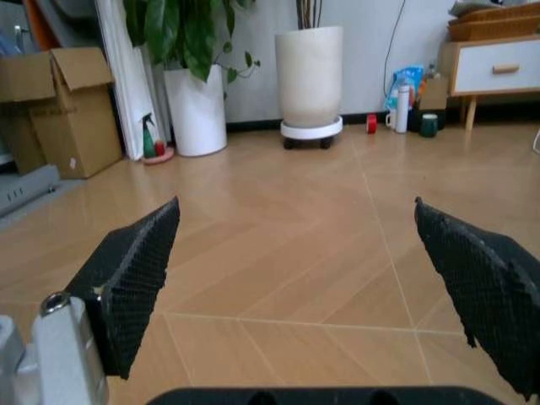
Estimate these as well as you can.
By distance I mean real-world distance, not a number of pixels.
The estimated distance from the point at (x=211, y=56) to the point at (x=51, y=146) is 104 cm.
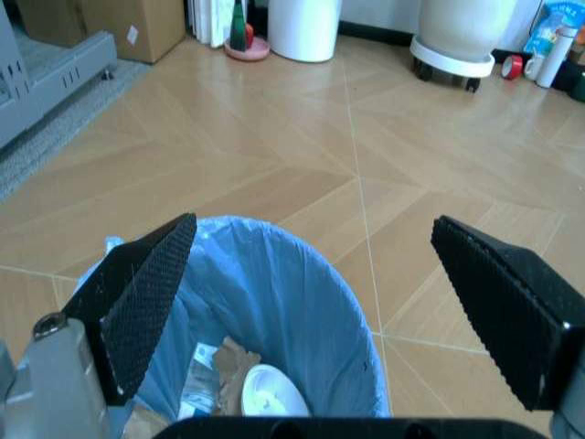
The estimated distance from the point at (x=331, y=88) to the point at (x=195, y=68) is 57 cm.
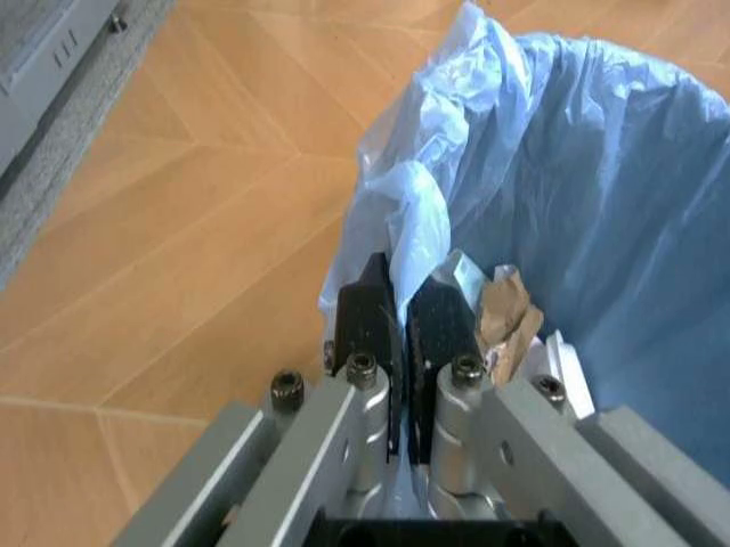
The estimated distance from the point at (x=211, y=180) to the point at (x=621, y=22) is 112 cm.
